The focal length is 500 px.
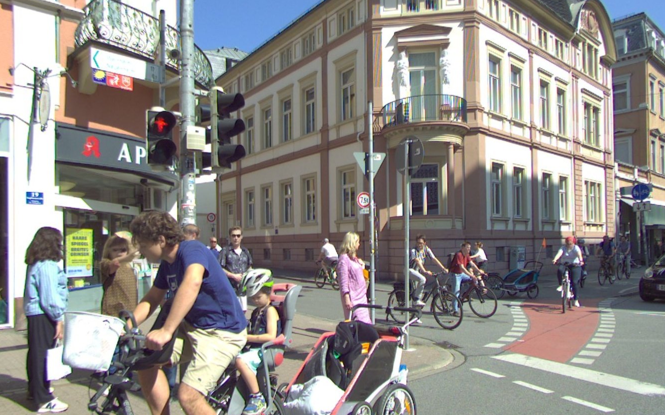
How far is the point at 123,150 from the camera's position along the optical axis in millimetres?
10073

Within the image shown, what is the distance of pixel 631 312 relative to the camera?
11468 millimetres

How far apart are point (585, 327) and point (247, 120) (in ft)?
24.9

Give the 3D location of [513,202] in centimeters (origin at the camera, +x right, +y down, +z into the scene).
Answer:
(767, -17, 2202)

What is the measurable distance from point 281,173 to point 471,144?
1012 centimetres

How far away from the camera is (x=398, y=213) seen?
20.1m

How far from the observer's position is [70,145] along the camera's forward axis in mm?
9131

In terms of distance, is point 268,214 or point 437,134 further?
point 268,214

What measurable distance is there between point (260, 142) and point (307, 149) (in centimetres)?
497

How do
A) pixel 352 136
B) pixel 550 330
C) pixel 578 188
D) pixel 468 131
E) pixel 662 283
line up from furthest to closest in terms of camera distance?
pixel 578 188
pixel 352 136
pixel 468 131
pixel 662 283
pixel 550 330

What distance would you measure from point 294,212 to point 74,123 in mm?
16293

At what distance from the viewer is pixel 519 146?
22678 mm

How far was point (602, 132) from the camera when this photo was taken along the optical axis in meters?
30.5

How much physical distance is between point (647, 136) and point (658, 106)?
3431mm

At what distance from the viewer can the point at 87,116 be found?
9412 millimetres

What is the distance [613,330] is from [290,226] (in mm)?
17765

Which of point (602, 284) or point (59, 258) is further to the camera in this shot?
point (602, 284)

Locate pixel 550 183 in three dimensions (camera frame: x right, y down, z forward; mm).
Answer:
(10490, -1089, 25300)

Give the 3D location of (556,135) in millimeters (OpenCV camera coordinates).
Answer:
(10886, -3360, 25689)

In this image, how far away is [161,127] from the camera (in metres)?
5.02

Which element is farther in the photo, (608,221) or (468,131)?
(608,221)

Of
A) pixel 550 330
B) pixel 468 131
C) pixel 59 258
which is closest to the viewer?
pixel 59 258

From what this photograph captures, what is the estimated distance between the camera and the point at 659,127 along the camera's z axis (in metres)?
38.4
